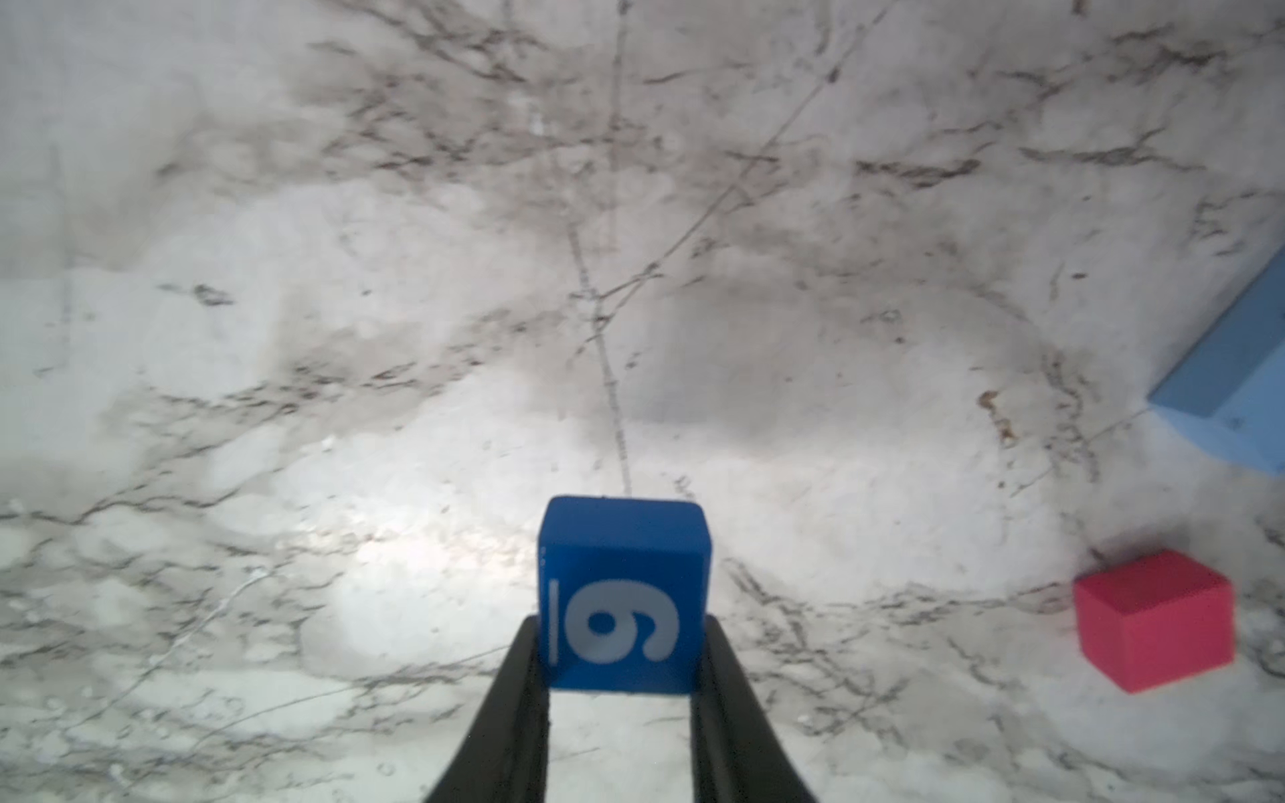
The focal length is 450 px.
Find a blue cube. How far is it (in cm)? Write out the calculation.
Location: (626, 553)
Edge pixels: (538, 591), (706, 598)
Apparent size = √((706 − 538)² + (598 − 591)²) = 168 px
Real size ≈ 2.9 cm
Depth = focal length × real size ÷ apparent size = 450 × 2.9 ÷ 168 = 7.8 cm
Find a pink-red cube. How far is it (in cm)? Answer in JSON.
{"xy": [1153, 609], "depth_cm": 12.6}
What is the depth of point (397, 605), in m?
0.140
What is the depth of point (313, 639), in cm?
14.3
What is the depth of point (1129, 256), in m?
0.116
